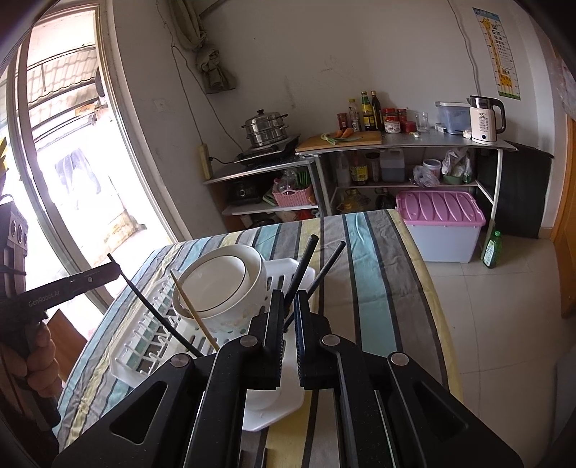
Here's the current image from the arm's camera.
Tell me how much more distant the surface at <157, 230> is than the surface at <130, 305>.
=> Around 89.1 centimeters deeper.
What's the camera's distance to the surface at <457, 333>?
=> The depth is 74.1 centimeters.
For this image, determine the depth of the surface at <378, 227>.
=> Roughly 43.2 centimeters from the viewpoint.
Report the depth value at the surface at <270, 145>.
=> That's 117.6 centimeters.
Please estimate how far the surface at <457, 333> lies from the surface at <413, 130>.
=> I'd say 111.3 centimeters.
